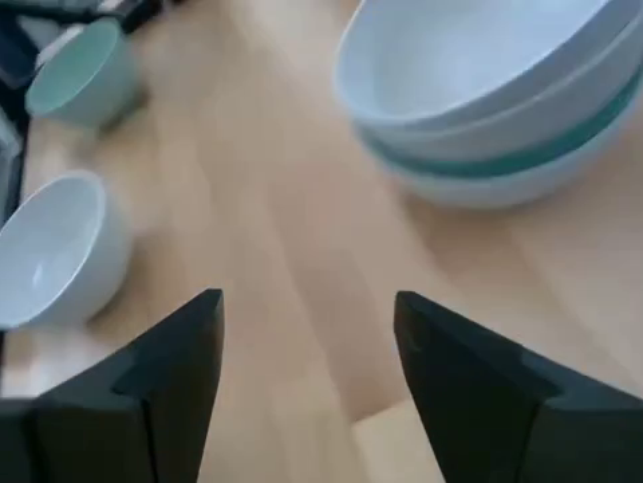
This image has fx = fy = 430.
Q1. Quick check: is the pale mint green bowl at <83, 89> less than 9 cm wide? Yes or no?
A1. no

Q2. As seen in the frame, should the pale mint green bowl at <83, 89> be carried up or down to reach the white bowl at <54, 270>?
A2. down

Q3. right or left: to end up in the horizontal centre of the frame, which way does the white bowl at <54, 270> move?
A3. right

